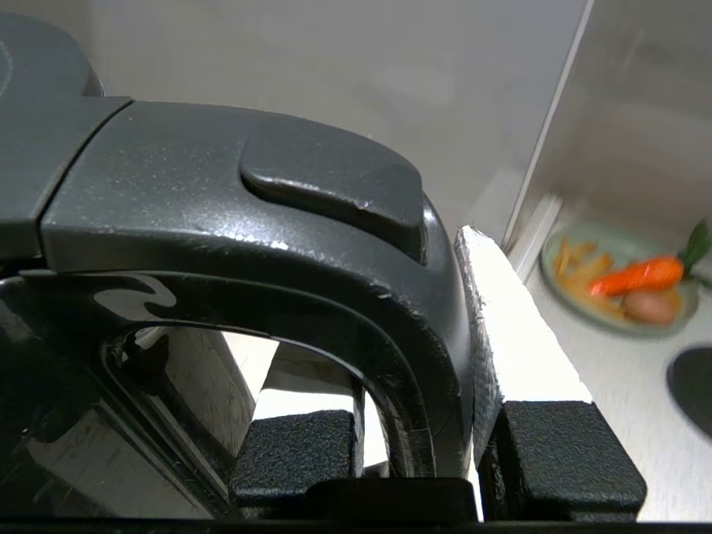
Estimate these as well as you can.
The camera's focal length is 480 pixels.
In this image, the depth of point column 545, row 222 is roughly 26.2 in.
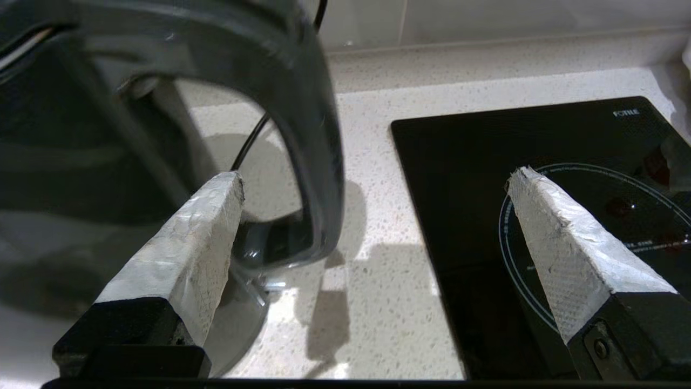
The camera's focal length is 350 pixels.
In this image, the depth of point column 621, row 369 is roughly 2.9 in.
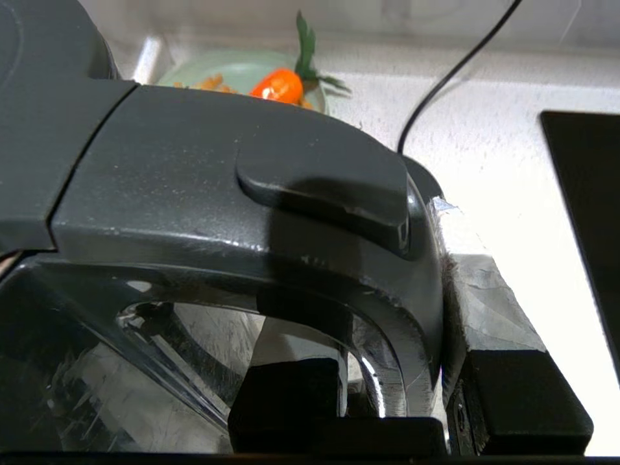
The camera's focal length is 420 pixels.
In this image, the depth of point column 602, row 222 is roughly 16.8 in.
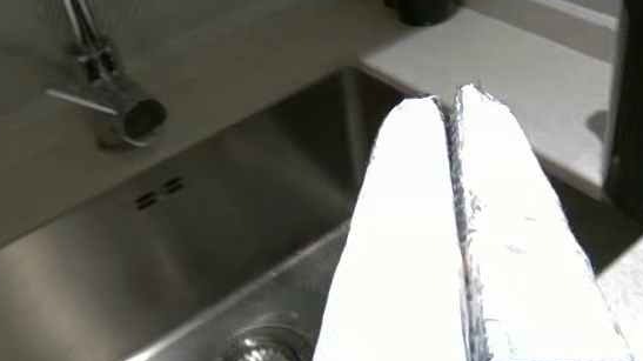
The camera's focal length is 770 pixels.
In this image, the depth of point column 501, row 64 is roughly 31.0 in.
